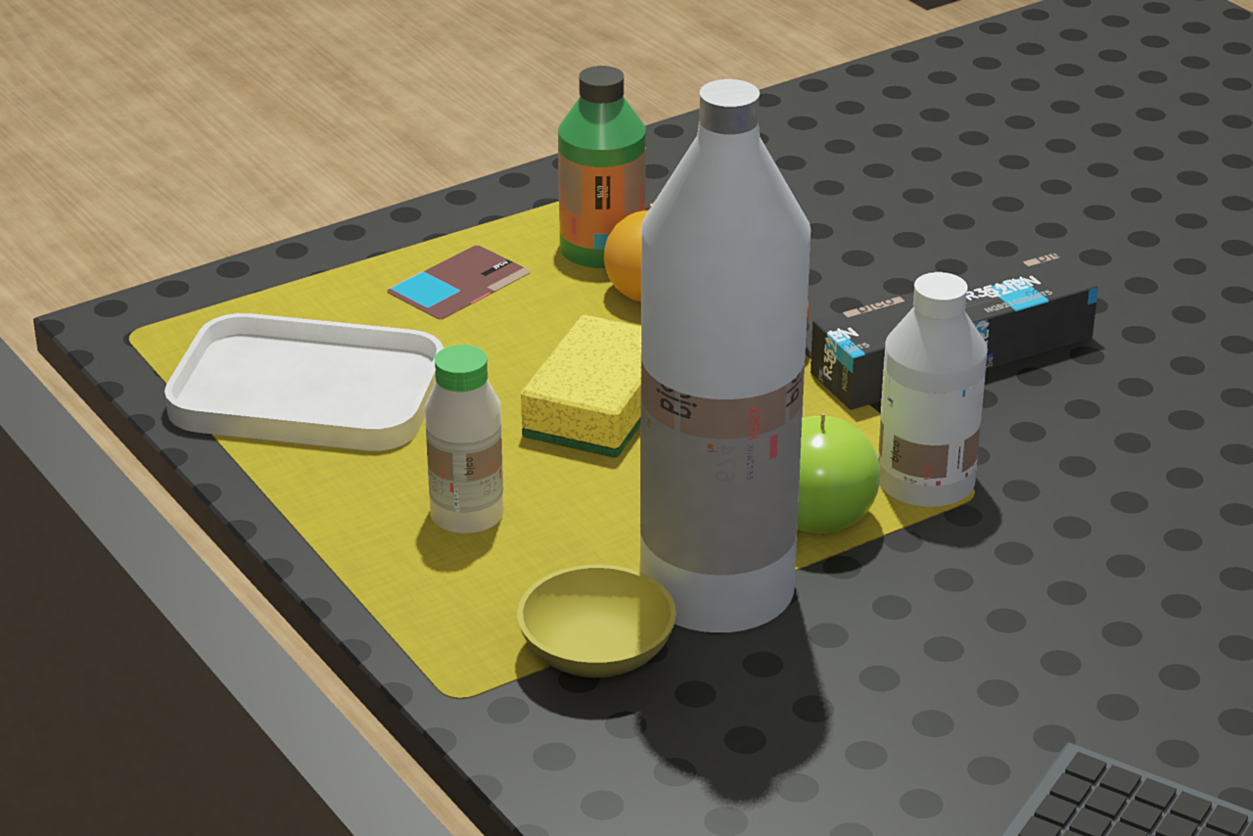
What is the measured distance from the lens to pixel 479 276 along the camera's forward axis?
178.1 cm

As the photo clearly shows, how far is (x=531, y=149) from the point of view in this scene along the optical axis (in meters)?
3.339

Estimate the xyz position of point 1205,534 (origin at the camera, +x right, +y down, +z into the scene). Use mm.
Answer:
(339, 68, 1540)

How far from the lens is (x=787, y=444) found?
1412 millimetres

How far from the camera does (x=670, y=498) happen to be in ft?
4.668

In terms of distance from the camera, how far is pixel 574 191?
69.54 inches

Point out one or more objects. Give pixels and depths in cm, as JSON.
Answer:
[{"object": "bottle", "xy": [599, 165], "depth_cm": 174.8}, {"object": "bowl", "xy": [596, 619], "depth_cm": 146.4}]

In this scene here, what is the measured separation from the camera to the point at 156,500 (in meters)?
2.701

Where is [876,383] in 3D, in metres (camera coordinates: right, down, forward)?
(0.156, -0.022, 1.645)

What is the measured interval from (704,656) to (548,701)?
93 millimetres

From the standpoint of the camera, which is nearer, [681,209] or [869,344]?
[681,209]

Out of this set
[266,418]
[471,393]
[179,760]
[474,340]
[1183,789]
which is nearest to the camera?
[179,760]

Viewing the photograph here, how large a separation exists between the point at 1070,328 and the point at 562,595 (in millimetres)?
431

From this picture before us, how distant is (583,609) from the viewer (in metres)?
1.466

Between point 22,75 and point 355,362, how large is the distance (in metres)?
1.976

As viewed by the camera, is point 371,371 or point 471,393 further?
point 371,371

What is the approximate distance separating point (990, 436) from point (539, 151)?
5.830 ft

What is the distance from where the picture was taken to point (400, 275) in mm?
1784
